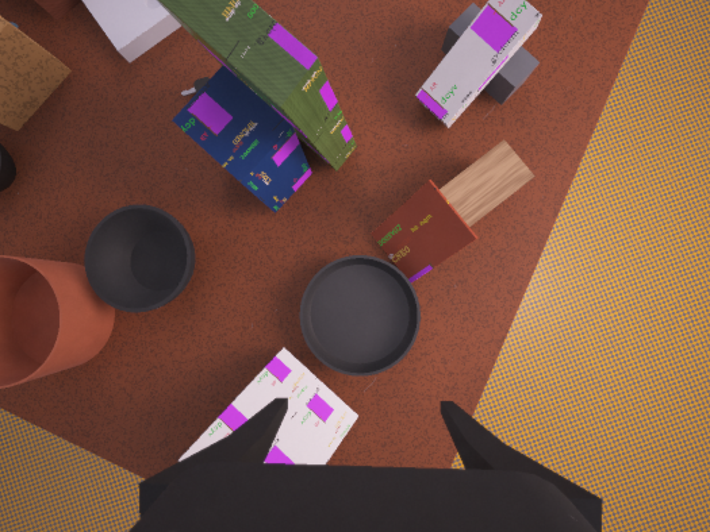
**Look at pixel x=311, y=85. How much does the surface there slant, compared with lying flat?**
90 deg

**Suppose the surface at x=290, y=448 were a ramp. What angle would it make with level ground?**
28 deg

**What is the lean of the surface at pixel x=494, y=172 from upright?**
90 deg

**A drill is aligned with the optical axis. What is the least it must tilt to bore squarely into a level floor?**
4 deg

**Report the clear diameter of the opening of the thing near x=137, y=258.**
106 mm

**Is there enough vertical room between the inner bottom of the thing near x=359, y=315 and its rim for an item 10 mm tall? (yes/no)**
yes

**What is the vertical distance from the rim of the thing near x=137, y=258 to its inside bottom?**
36 mm

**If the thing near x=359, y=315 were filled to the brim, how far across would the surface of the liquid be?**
125 mm

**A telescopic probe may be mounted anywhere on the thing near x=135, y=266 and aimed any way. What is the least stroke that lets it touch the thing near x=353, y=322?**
121 mm

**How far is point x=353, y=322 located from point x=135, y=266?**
263 mm

